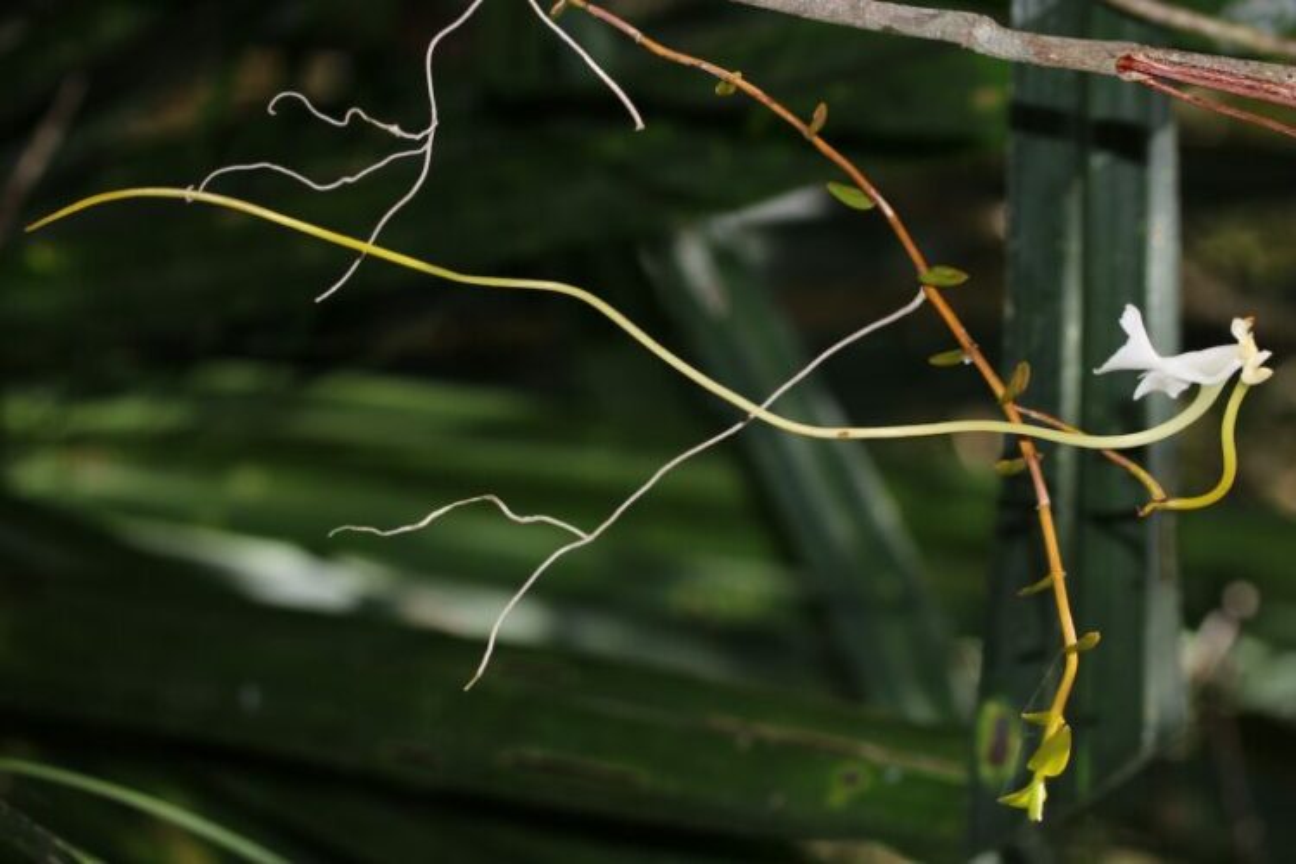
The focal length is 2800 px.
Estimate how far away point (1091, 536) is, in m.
0.535
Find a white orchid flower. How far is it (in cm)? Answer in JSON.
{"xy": [1186, 362], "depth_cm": 38.2}
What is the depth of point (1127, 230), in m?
0.532
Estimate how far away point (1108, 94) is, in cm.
51.8
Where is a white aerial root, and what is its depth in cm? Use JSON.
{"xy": [636, 493], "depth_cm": 41.8}
